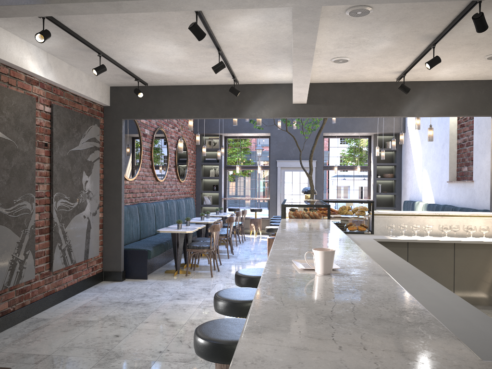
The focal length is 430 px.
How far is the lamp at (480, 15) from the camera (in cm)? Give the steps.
Edges: (478, 1), (486, 30)
Actual size ≈ 23.3 cm
Size in pixels = √((486 - 478)² + (30 - 1)²) = 30 px
Distance = focal length × actual size / size in pixels = 430 × 23.3 / 30 = 334.0 cm
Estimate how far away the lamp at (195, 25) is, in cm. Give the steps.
Edges: (195, 11), (204, 37)
Actual size ≈ 22.9 cm
Size in pixels = √((204 - 195)² + (37 - 11)²) = 28 px
Distance = focal length × actual size / size in pixels = 430 × 22.9 / 28 = 351.7 cm
